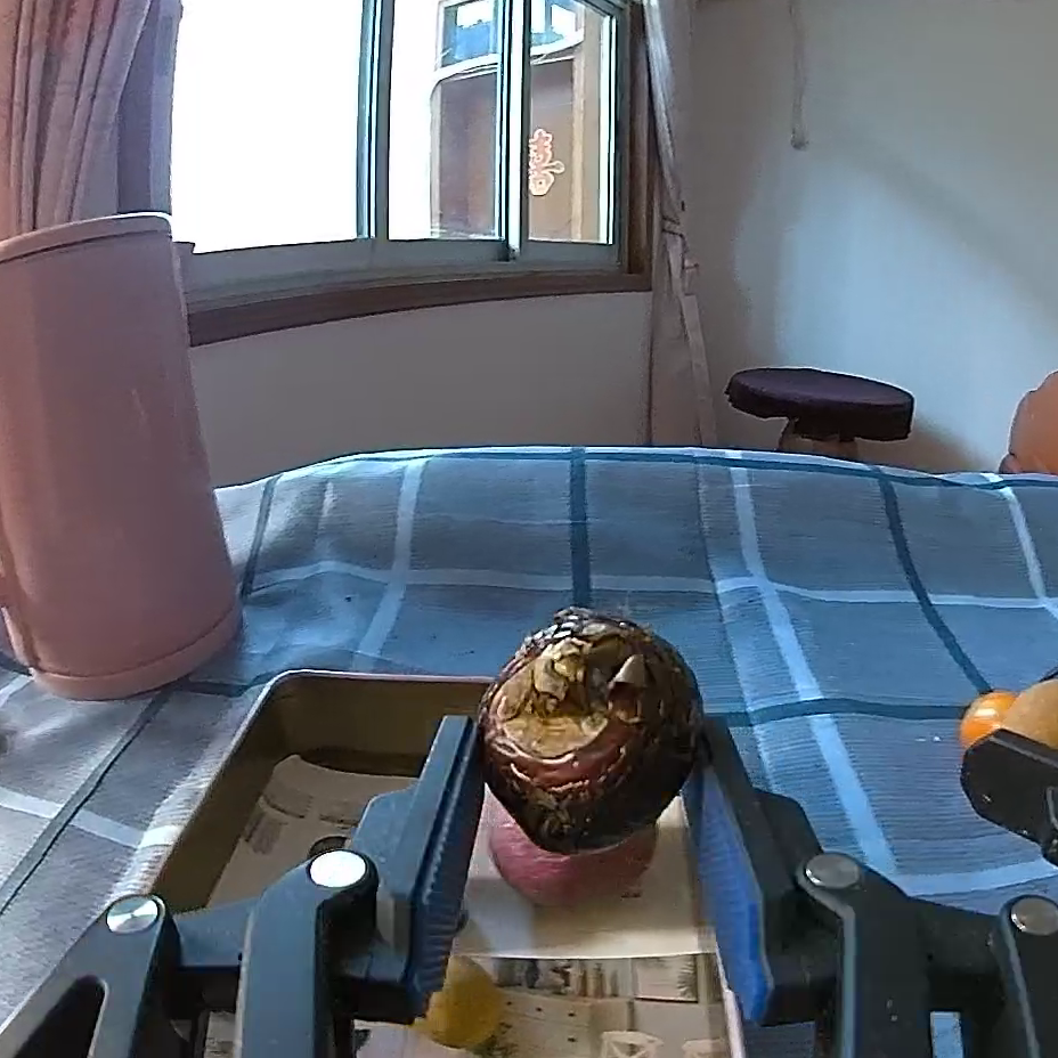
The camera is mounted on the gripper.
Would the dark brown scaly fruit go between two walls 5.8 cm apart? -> Yes
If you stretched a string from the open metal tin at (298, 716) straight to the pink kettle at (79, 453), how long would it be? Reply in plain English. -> That's roughly 16 cm.
